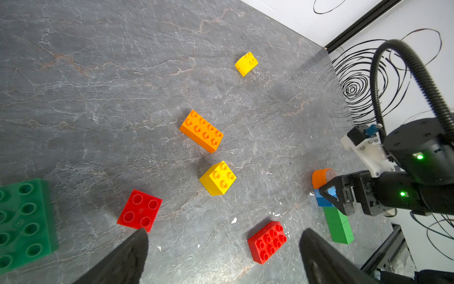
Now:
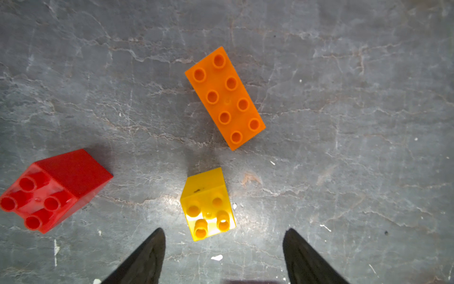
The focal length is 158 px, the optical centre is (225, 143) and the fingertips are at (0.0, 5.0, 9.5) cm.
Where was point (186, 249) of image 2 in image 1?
[216, 226]
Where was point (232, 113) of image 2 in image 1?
[208, 133]
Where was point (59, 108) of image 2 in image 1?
[110, 173]
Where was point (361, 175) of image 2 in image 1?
[266, 142]
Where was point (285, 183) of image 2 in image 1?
[242, 160]
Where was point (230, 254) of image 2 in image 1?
[239, 214]
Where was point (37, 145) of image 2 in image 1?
[98, 205]
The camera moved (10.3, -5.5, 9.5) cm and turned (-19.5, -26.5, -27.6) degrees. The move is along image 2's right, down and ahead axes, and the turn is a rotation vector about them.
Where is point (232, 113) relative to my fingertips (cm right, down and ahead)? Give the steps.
Match in image 1: (208, 133)
Lens distortion: small
Corrected for the turn = (208, 133) rotated by (19.5, 26.5, 27.6) degrees = (306, 85)
Parallax in x = 306 - 232 = 74 px
Pixels from centre = 306 - 225 = 81 px
Depth = (focal length * move right - pixels from centre * move ahead) / parallax = (158 * 10.3 - 81 * 9.5) / 74 = (1627.4 - 769.5) / 74 = 857.9 / 74 = 11.6 cm
Right of the camera = (x - centre x) * depth / focal length = (232 - 225) * 11.6 / 158 = 0.5 cm
Down from the camera = (y - centre y) * depth / focal length = (113 - 143) * 11.6 / 158 = -2.2 cm
Offset = (right, down, depth) - fingertips = (0.5, -2.2, 11.6) - (0.0, 5.0, 9.5) = (0.5, -7.2, 2.1) cm
Between the fingers? no
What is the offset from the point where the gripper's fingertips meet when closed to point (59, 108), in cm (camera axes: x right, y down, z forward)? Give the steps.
Match in image 1: (110, 173)
Lens distortion: small
Corrected for the turn = (110, 173) rotated by (19.5, 26.5, 27.6) degrees = (206, 87)
Parallax in x = 206 - 59 = 147 px
Pixels from centre = 206 - 225 = -19 px
Depth = (focal length * move right - pixels from centre * move ahead) / parallax = (158 * 10.3 - (-19) * 9.5) / 147 = (1627.4 - (-180.5)) / 147 = 1807.9 / 147 = 12.3 cm
Right of the camera = (x - centre x) * depth / focal length = (59 - 225) * 12.3 / 158 = -12.9 cm
Down from the camera = (y - centre y) * depth / focal length = (108 - 143) * 12.3 / 158 = -2.7 cm
Offset = (right, down, depth) - fingertips = (-12.9, -2.7, 12.3) - (0.0, 5.0, 9.5) = (-12.9, -7.7, 2.8) cm
Between the fingers? no
